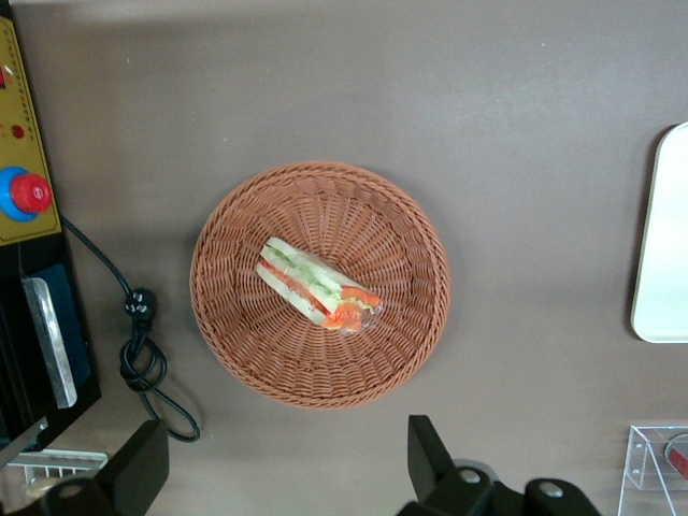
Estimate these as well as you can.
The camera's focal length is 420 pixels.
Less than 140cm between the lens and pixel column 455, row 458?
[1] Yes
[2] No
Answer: 1
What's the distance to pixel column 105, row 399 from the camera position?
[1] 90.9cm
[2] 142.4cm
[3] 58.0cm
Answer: 3
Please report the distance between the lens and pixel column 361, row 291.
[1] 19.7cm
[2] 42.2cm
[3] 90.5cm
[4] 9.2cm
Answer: 2
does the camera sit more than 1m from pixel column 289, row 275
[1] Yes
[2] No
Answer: 2
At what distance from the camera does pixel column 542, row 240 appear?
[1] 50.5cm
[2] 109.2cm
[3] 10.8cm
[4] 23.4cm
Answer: 1
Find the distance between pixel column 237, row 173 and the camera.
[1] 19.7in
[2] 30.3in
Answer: 1
